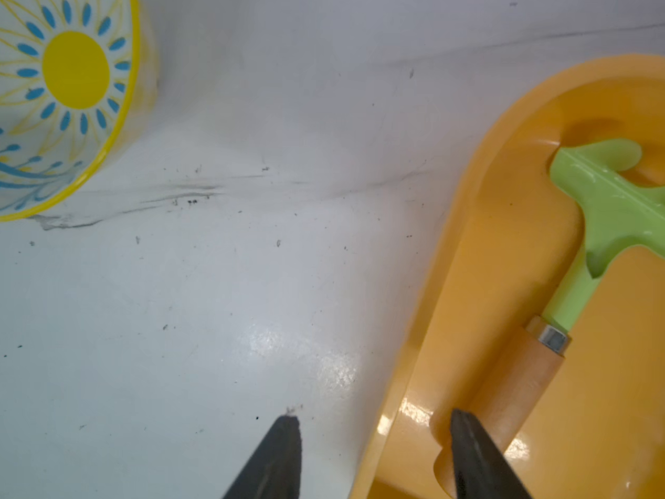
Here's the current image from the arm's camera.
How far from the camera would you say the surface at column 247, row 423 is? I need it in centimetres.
20.1 cm
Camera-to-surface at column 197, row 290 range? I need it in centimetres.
18.7 cm
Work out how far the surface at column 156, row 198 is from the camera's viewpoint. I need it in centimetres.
17.9 cm
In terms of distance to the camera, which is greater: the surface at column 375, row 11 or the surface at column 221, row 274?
The surface at column 221, row 274
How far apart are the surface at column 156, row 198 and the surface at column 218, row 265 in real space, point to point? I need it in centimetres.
4.2 cm
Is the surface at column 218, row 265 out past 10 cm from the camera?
Yes
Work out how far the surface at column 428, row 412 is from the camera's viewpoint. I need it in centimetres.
18.3 cm
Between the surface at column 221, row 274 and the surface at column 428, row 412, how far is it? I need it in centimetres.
12.4 cm
